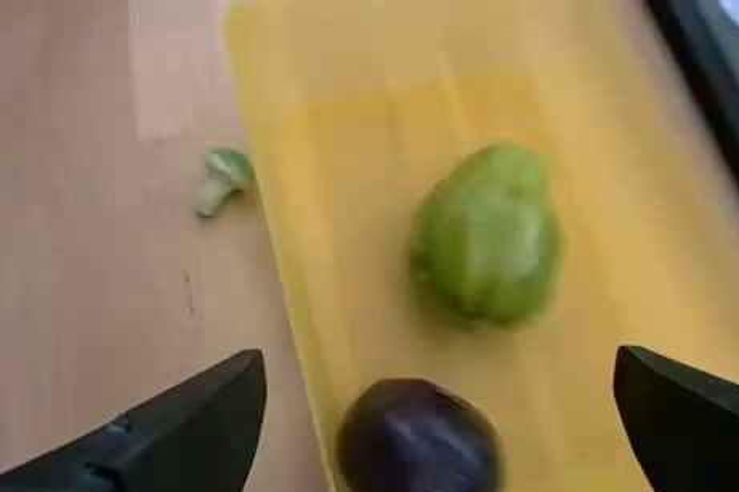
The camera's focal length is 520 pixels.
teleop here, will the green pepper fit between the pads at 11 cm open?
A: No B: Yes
B: Yes
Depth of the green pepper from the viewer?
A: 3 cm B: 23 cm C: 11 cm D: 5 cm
B: 23 cm
